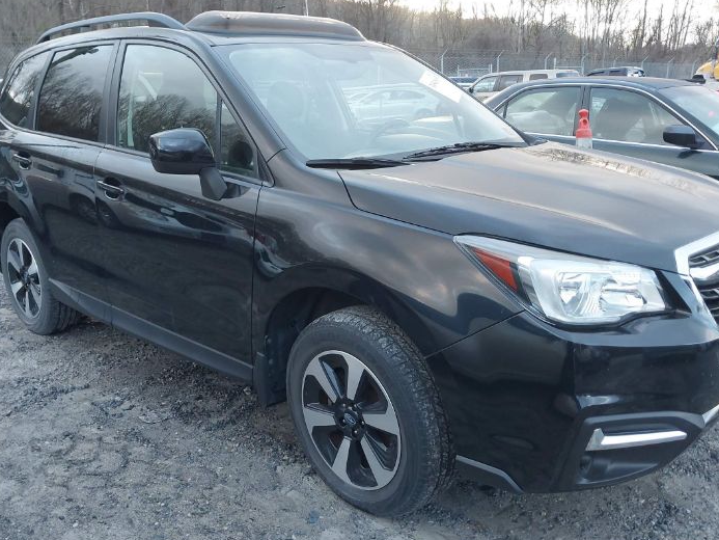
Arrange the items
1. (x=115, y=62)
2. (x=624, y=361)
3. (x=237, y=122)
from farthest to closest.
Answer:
(x=115, y=62)
(x=237, y=122)
(x=624, y=361)

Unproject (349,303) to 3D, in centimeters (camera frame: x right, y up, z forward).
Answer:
(-4, -13, 268)

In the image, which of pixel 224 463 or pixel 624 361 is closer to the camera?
pixel 624 361

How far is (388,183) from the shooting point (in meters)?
2.55

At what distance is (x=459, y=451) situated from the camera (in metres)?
2.33

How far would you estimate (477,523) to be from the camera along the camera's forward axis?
2.68m

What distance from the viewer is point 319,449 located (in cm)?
282

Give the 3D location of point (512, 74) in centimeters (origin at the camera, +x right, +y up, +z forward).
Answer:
(382, 490, 1752)

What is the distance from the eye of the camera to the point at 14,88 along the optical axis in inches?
179

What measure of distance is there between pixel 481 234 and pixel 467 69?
3394 cm

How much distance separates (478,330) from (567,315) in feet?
0.88

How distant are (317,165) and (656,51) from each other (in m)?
60.9

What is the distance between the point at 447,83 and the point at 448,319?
6.79ft

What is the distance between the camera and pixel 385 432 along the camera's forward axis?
253 cm

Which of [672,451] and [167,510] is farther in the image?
[167,510]

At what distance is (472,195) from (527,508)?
1284mm

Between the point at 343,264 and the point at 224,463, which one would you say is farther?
the point at 224,463

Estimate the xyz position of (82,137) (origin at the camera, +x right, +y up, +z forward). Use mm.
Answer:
(-1482, 707, 3696)

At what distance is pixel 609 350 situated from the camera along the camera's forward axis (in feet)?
6.74

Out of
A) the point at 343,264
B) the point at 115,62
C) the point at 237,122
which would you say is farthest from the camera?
the point at 115,62

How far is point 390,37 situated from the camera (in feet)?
152

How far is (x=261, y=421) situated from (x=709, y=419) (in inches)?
80.3

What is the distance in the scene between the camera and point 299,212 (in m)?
2.62
